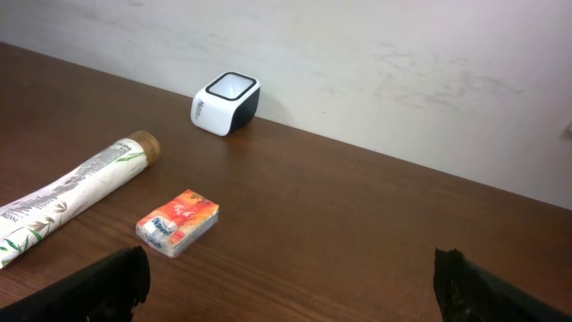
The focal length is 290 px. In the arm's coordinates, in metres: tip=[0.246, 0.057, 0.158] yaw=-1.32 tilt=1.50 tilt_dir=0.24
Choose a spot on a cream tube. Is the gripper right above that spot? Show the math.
Cream tube: pixel (37, 214)
Going straight down, the gripper lands: below the picture
Offset right in the picture ≈ -0.212 m
Offset up in the picture ≈ 0.144 m
Picture right, in the arm's axes = (cos(yaw), sin(yaw)) = (cos(-1.32), sin(-1.32)) = (0.248, -0.969)
Picture up, in the arm's axes = (-sin(yaw), cos(yaw)) = (0.969, 0.248)
Move = offset right × picture right + offset up × picture up = -0.212 × (0.248, -0.969) + 0.144 × (0.969, 0.248) = (0.087, 0.241) m
Target = tip + move = (0.246, 0.057) + (0.087, 0.241) = (0.333, 0.298) m
Distance to move = √(0.087² + 0.241²) = 0.256 m
Lined up (within 0.02 m)? 0.256 ≥ 0.02, so no
